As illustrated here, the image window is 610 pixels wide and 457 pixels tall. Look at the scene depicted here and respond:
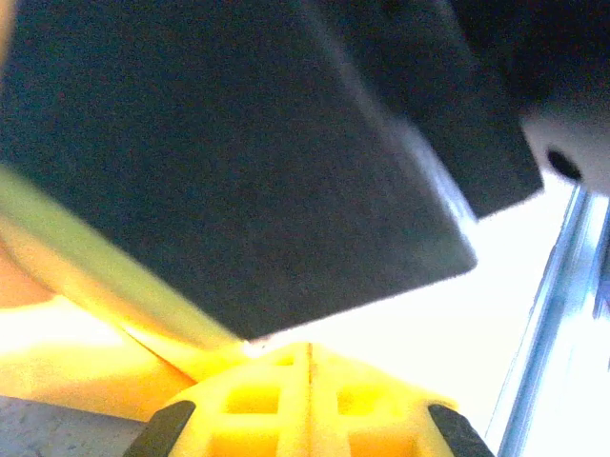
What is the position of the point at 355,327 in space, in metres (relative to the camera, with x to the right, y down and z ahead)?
(0.015, 0.030, 0.110)

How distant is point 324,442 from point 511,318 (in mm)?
141

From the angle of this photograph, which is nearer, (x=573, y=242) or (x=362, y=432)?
(x=362, y=432)

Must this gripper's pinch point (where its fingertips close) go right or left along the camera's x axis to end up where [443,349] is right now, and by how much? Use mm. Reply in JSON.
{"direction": "right", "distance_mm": 49}

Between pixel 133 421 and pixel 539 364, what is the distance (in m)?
0.181

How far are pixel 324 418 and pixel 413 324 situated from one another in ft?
0.243

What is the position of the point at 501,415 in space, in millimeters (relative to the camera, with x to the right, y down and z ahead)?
(80, 76, 149)

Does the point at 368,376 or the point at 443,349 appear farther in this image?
the point at 443,349

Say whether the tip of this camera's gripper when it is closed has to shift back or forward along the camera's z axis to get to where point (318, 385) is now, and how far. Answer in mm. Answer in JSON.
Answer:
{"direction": "back", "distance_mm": 23}

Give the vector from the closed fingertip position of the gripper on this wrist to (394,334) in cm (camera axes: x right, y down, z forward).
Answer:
(2.8, 0.0, 2.6)

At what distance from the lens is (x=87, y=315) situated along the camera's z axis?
0.232 feet

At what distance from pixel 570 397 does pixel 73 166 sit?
0.772 feet

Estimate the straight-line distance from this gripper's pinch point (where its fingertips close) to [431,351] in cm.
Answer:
5.7

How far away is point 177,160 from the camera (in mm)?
35

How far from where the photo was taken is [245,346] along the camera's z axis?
1.96 inches

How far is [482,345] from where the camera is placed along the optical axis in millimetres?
147

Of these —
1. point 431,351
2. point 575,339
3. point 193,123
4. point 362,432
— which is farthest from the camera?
point 575,339

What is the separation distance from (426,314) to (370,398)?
0.065 meters

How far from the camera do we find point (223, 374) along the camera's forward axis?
7.4 centimetres

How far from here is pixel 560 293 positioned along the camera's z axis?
0.202 meters

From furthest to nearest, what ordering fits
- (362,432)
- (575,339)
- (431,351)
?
(575,339)
(431,351)
(362,432)

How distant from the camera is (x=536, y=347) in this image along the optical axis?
178 millimetres

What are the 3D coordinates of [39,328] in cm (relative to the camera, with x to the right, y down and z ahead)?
(-4.8, 1.8, 6.7)

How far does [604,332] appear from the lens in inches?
8.86

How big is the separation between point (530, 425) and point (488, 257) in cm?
7.6

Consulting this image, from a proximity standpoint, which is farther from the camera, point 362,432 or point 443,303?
point 443,303

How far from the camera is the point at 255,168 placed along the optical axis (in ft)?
0.120
